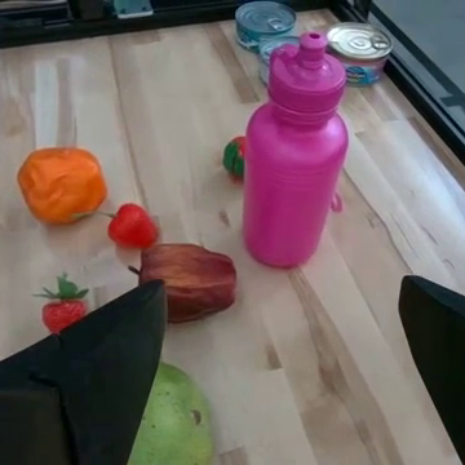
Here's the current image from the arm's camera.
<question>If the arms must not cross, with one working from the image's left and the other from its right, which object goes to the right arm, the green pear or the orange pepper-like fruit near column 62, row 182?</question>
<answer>the green pear</answer>
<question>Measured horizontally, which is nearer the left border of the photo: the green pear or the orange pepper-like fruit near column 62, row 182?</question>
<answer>the orange pepper-like fruit</answer>
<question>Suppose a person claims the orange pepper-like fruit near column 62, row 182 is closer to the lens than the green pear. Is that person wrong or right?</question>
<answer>wrong</answer>
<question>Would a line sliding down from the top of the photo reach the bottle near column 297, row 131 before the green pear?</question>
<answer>yes</answer>
